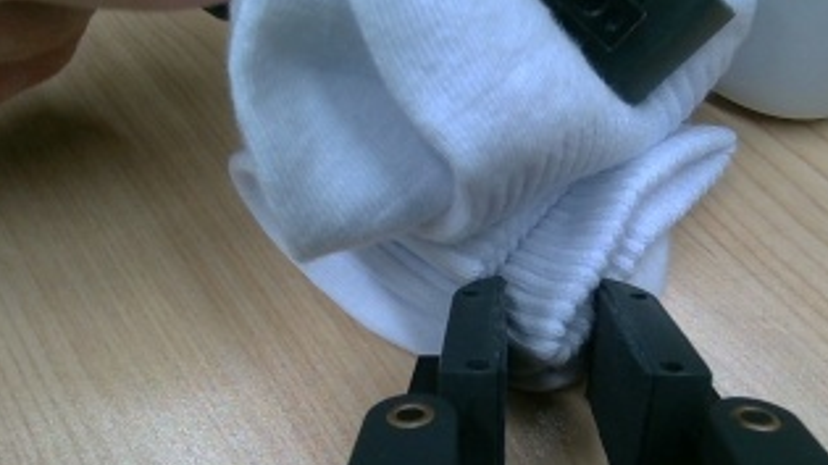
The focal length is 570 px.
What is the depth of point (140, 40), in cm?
15.1
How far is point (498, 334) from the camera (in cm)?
7.7
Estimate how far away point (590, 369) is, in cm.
9.3
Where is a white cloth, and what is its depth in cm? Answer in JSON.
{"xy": [445, 164], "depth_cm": 7.8}
